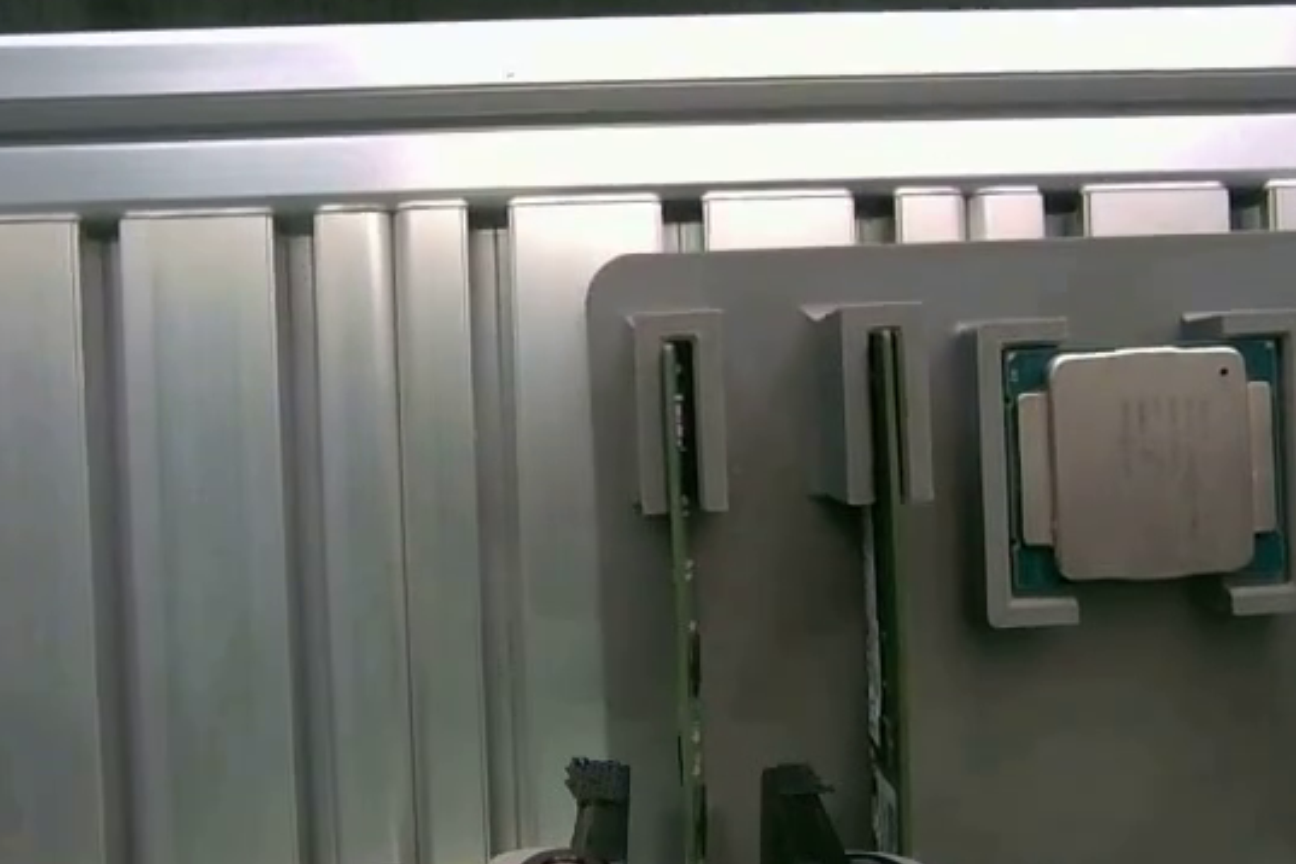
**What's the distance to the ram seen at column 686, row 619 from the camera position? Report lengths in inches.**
Estimated at 6.7 inches.

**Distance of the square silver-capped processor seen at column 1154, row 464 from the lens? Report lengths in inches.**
6.9 inches.

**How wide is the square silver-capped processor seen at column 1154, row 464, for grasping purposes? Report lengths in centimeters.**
I'd estimate 3.8 centimeters.

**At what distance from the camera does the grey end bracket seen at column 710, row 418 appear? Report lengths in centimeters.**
Depth: 16.6 centimeters.

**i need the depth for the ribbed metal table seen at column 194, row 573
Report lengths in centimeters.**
19.3 centimeters or so.

